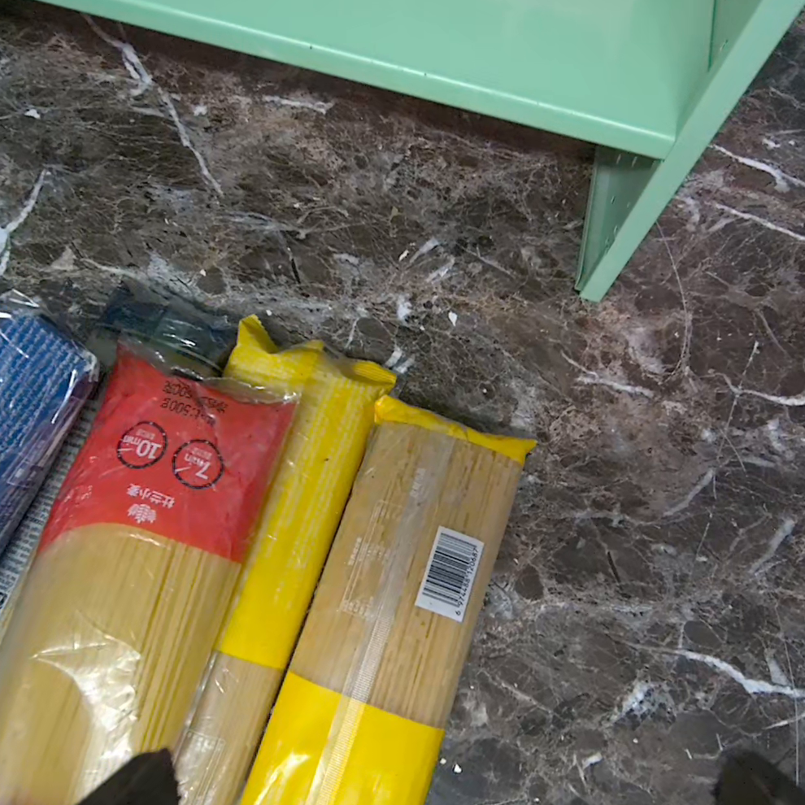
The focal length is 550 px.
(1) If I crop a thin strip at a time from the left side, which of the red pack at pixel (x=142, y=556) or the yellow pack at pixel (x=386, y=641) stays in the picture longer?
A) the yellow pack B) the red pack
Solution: A
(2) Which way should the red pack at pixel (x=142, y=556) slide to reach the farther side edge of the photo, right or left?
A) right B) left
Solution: A
